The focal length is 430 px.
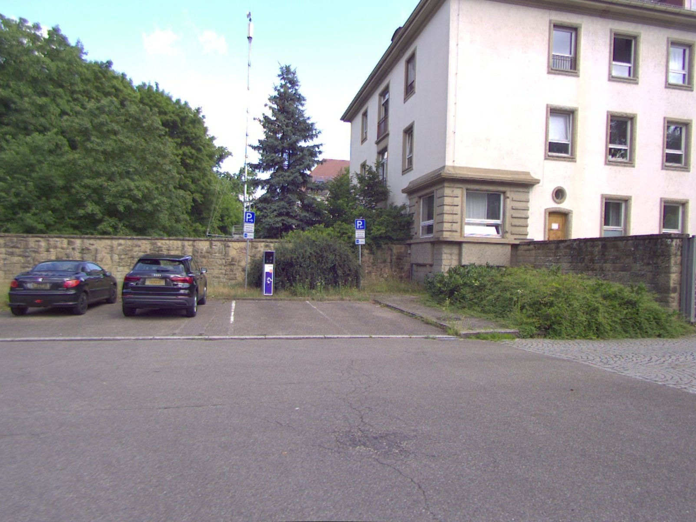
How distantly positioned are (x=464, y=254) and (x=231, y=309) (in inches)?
388

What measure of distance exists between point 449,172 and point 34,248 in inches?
668

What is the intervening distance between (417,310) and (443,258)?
5770 millimetres

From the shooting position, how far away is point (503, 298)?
11928 millimetres

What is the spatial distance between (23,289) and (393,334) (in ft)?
29.5

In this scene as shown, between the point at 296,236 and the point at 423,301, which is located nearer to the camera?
the point at 423,301

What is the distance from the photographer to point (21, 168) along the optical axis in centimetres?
2455

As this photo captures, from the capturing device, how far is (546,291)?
1095 centimetres

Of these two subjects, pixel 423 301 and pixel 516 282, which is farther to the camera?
pixel 423 301

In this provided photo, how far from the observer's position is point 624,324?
35.5 feet

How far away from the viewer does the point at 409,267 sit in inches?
810

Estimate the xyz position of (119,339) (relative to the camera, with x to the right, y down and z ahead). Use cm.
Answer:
(-429, 141, 787)

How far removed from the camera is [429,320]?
1128cm

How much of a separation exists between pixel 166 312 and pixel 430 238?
36.4 feet

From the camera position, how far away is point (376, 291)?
17203mm

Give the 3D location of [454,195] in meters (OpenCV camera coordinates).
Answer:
(4.31, -2.54, 17.66)

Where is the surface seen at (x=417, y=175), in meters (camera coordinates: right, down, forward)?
(3.16, -3.72, 19.66)

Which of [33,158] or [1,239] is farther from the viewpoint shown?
[33,158]

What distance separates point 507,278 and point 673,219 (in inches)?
523

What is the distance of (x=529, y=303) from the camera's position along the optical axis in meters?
10.9

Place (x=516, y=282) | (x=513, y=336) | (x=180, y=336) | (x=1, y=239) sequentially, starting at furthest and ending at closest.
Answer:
(x=1, y=239), (x=516, y=282), (x=513, y=336), (x=180, y=336)

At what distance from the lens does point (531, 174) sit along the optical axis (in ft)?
60.7

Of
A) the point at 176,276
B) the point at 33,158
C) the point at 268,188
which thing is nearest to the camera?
the point at 176,276
